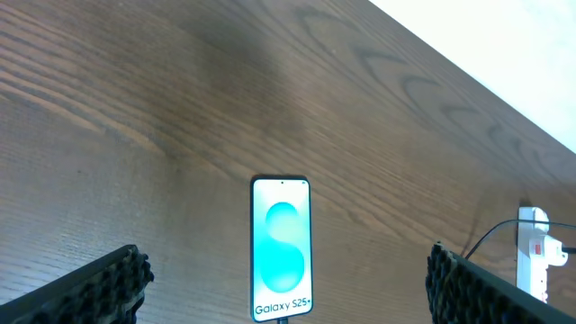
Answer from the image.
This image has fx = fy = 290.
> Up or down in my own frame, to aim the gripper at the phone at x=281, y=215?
down
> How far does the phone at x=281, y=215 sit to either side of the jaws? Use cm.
left 1.0
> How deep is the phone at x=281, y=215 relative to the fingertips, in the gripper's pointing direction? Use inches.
8.2
